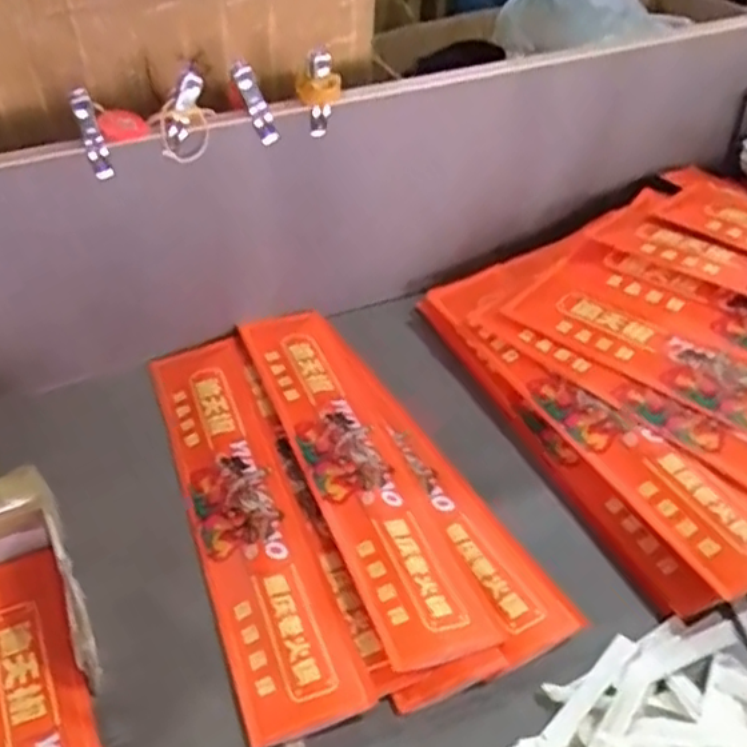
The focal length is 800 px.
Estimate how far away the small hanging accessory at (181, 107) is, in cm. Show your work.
Edge pixels: (196, 67), (171, 144)
Actual size: about 5.7 cm
Apparent size = sqrt((196 - 171)^2 + (144 - 67)^2) = 81 px
Distance from the camera = focal length * actual size / apparent size = 800 * 5.7 / 81 = 56.3 cm
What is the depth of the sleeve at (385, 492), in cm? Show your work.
Edge pixels: (293, 314), (453, 661)
Actual size: about 27.9 cm
Apparent size = sqrt((453 - 293)^2 + (661 - 314)^2) = 382 px
Distance from the camera = focal length * actual size / apparent size = 800 * 27.9 / 382 = 58.4 cm
